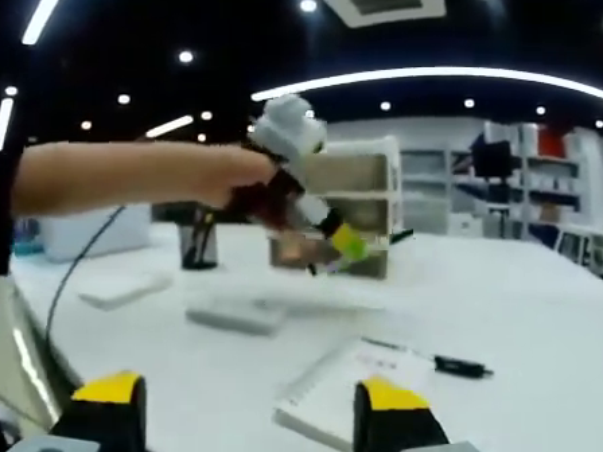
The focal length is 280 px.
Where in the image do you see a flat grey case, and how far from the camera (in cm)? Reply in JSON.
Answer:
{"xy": [236, 315], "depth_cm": 29.6}

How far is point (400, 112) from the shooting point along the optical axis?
4.92 metres

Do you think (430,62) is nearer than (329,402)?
No

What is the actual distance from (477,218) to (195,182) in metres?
2.80

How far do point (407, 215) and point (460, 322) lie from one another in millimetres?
1900

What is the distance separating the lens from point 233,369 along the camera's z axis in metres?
0.21

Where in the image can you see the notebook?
[350,394]

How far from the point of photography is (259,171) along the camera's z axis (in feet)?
0.92

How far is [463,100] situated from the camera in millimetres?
4198

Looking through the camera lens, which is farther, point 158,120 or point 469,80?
point 158,120

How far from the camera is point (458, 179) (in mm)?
4386

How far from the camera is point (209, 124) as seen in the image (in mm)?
5064

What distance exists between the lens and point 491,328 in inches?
10.35

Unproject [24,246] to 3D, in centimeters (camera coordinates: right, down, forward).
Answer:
(-101.9, 5.3, 69.0)

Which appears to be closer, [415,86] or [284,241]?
[284,241]

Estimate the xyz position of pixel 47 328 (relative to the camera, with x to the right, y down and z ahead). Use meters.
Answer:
(-0.303, 0.121, 0.227)

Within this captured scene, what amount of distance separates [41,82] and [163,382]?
4459 millimetres

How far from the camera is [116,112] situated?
13.260ft

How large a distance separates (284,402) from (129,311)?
0.883ft

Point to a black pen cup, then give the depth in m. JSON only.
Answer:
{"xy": [198, 244], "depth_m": 0.545}
